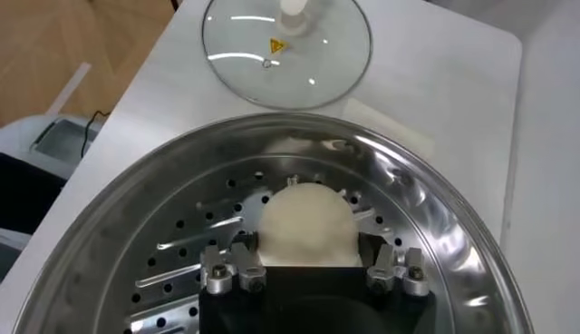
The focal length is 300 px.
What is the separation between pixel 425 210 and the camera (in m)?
0.23

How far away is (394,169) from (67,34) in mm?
1680

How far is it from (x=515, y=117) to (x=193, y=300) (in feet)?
1.82

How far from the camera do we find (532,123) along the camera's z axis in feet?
1.53

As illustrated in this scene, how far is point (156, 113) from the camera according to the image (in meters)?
0.44

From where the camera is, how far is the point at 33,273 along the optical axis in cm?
35.7

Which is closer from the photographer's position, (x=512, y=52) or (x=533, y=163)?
(x=533, y=163)

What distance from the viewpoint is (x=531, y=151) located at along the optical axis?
0.45m

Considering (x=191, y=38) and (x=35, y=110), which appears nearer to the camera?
(x=191, y=38)

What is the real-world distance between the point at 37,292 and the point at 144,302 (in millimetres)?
77

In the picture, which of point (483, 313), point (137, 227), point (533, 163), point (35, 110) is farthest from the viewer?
point (35, 110)

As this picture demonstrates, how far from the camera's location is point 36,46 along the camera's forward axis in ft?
4.31

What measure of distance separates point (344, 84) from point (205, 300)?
0.41m

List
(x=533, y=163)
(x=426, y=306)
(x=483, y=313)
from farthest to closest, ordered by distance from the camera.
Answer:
(x=533, y=163), (x=483, y=313), (x=426, y=306)

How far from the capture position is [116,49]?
1.34 meters

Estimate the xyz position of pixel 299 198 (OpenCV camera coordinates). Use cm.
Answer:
(0.5, 2.2, 23.4)

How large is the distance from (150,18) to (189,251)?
1.52 m

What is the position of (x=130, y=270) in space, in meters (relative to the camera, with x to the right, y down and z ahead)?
(-0.127, 0.077, 0.232)

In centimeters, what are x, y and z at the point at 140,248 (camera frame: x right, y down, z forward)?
(-12.2, 6.2, 23.8)

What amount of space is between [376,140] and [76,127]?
3.593 feet

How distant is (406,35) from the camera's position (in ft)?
1.73

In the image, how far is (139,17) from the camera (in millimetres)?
1405
